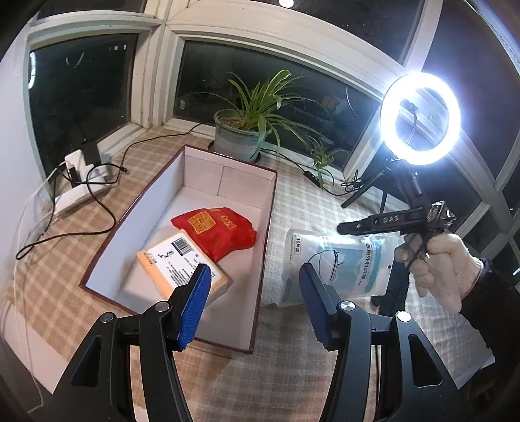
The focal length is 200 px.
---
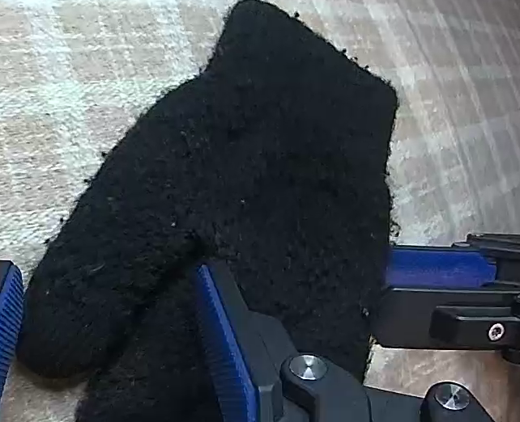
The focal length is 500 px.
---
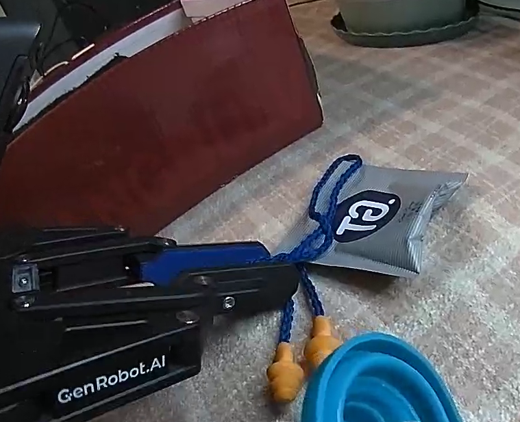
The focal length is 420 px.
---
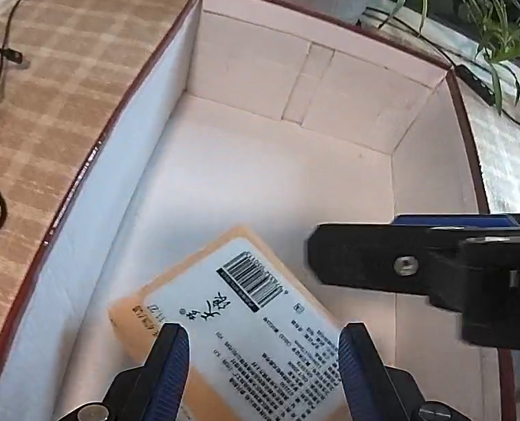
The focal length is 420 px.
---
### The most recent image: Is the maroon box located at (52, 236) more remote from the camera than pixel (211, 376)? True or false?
False

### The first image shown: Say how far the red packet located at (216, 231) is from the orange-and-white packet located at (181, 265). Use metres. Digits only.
0.079

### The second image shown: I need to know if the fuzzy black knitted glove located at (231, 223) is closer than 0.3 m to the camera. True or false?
True

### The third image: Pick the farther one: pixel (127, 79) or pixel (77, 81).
pixel (77, 81)

